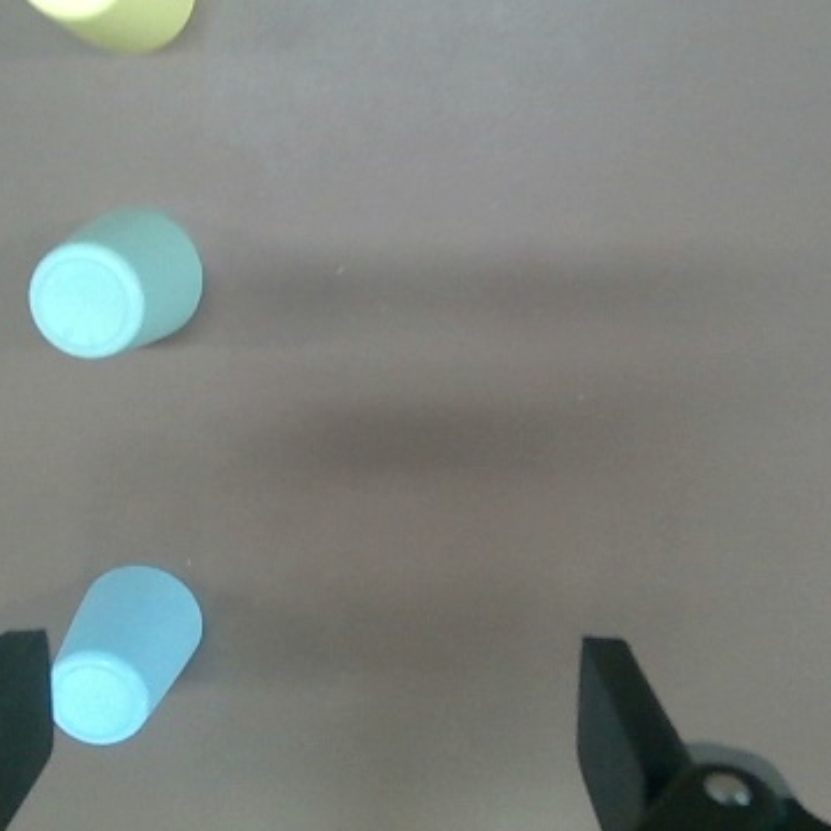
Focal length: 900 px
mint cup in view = Yes.
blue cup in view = Yes.
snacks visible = No.
